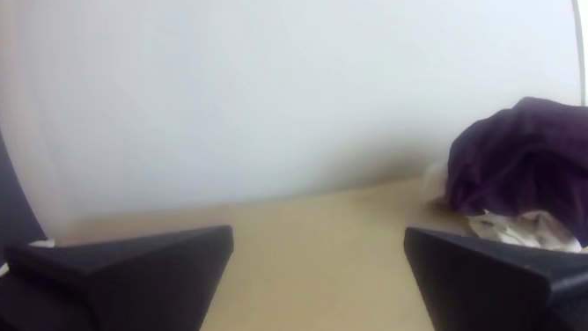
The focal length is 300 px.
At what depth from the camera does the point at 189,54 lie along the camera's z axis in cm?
68.1

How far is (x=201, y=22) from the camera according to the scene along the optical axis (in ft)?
2.105

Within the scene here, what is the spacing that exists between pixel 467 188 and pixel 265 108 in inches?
19.65

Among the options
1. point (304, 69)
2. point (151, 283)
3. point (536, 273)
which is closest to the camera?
point (536, 273)

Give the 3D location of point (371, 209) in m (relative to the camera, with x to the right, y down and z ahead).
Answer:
(0.134, 0.076, 0.509)

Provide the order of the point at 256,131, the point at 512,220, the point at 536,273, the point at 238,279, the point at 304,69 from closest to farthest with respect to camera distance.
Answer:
the point at 536,273 < the point at 512,220 < the point at 238,279 < the point at 304,69 < the point at 256,131

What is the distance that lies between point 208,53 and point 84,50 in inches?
19.41

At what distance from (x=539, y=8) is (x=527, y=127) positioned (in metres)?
0.470

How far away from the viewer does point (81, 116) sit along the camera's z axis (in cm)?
85.0

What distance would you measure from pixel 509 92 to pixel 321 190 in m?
0.519

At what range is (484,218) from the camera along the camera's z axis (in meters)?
0.346

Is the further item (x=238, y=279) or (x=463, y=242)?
(x=238, y=279)

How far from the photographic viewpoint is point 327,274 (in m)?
0.395

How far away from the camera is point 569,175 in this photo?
21.2 cm

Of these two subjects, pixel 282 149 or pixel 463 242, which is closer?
pixel 463 242

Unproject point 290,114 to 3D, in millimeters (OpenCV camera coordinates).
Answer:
(-10, -116, 691)

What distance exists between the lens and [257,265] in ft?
1.493

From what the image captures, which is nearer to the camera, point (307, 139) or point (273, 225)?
point (273, 225)

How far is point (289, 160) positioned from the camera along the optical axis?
2.427 feet

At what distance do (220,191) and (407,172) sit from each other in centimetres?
49.9

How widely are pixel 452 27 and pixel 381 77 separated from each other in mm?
196

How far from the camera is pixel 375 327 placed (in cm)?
28.8

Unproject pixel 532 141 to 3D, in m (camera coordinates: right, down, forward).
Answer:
(0.249, -0.024, 0.245)
